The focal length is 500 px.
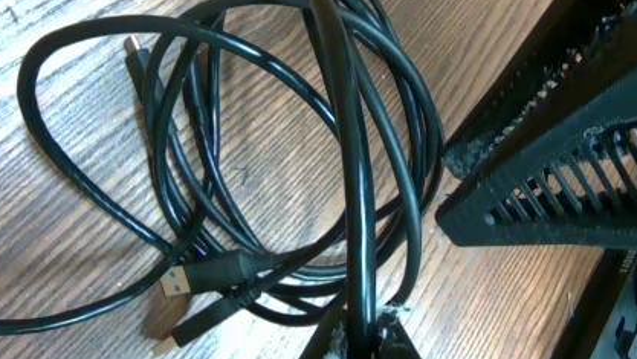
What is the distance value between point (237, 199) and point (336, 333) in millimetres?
151

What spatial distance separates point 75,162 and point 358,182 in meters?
0.149

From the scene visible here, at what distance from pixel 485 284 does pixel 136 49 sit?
0.756 ft

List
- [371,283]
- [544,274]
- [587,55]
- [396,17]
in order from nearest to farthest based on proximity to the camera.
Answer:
[371,283] < [587,55] < [396,17] < [544,274]

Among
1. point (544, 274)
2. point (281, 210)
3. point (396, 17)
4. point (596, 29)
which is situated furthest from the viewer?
point (544, 274)

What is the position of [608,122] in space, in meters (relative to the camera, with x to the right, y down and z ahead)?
(0.067, -0.013, 0.108)

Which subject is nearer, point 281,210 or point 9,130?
point 9,130

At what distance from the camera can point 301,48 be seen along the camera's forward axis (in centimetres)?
23.9

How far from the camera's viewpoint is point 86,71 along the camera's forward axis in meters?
0.197

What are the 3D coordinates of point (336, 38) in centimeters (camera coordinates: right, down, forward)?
(0.4, -2.6, 9.3)

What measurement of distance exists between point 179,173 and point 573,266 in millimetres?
279

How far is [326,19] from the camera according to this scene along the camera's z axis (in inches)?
3.79

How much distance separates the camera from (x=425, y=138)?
0.235 m

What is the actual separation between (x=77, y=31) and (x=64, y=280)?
0.091 metres

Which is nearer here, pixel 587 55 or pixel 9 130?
pixel 587 55

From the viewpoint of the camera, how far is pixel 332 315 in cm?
8.9

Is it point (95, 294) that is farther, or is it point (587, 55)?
point (95, 294)

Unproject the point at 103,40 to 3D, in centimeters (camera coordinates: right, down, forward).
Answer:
(-8.3, -5.4, 20.0)

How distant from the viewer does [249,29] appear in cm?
22.7

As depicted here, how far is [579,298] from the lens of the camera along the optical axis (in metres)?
0.341

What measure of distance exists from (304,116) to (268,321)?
0.097 metres

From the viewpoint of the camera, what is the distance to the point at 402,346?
0.076 metres

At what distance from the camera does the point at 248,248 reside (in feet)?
0.719
